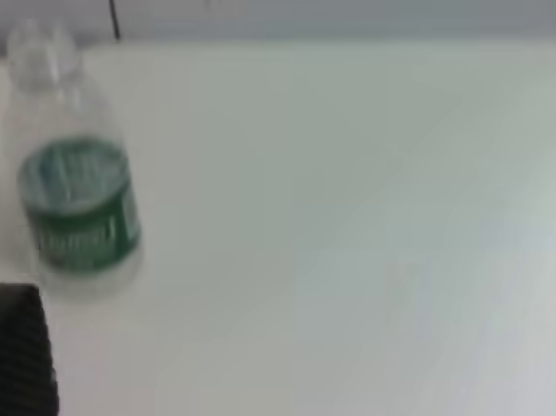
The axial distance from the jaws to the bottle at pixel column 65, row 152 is 0.326 m.
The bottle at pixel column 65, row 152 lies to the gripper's left.
